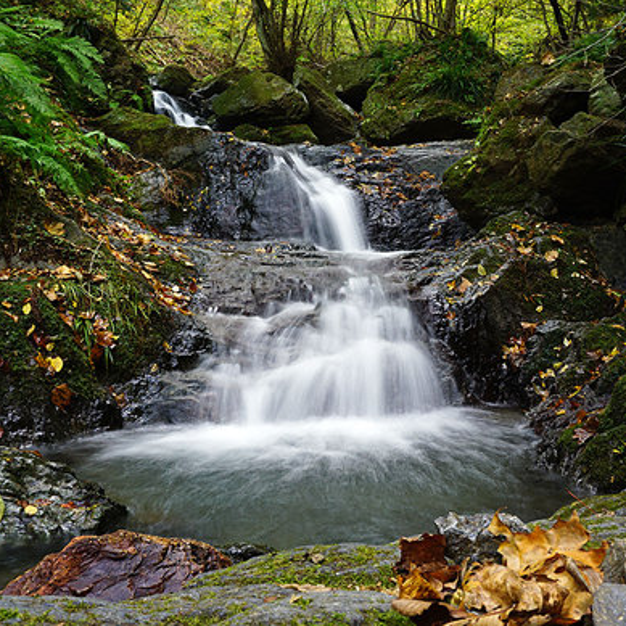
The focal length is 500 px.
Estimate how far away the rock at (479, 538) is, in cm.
133.9
